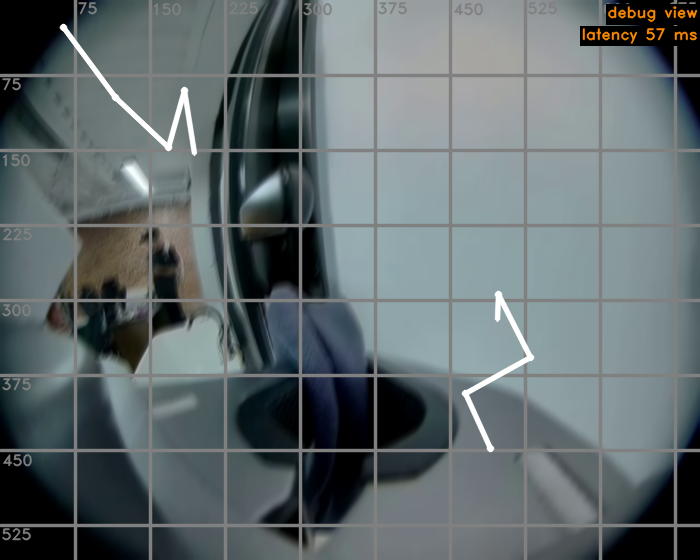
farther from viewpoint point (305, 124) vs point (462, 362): point (305, 124)
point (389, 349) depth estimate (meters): 0.12
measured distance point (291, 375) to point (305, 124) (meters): 0.19
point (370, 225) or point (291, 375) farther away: point (370, 225)
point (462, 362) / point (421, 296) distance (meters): 0.05
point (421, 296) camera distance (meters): 0.09
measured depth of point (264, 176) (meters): 0.15
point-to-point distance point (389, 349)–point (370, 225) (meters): 0.09
